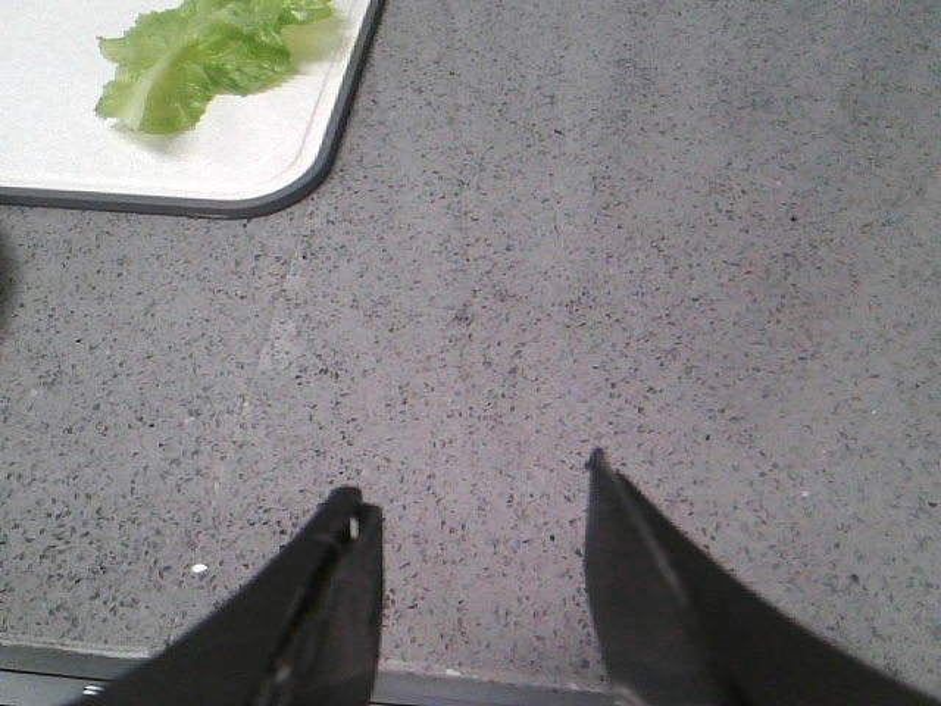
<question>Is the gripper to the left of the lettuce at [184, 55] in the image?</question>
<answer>No.</answer>
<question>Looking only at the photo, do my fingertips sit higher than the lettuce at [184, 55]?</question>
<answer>No.</answer>
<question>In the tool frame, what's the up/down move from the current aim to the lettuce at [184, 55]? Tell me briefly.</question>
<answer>7.5 centimetres up relative to the gripper axis.</answer>
